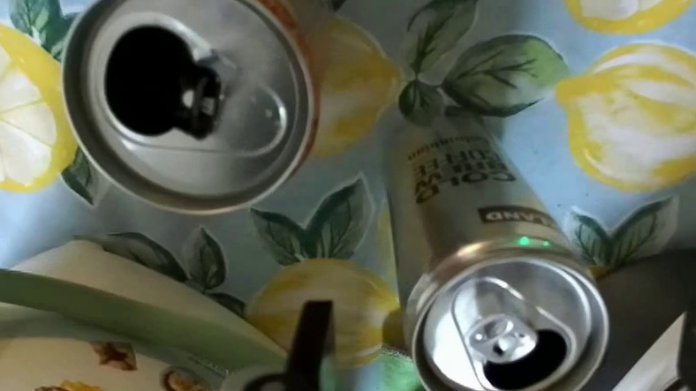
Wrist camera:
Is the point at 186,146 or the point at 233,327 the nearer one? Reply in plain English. Closer: the point at 186,146
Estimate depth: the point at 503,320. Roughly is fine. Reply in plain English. Its depth is about 16 cm.
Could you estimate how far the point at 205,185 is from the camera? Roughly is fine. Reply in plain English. Its depth is about 16 cm.
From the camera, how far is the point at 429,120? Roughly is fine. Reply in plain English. About 30 cm from the camera.
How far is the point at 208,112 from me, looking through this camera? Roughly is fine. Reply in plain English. The depth is 15 cm.
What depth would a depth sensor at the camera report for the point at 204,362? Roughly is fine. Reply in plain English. Maybe 27 cm.
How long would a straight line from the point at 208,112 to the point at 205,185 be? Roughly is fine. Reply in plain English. Straight line: 2 cm.
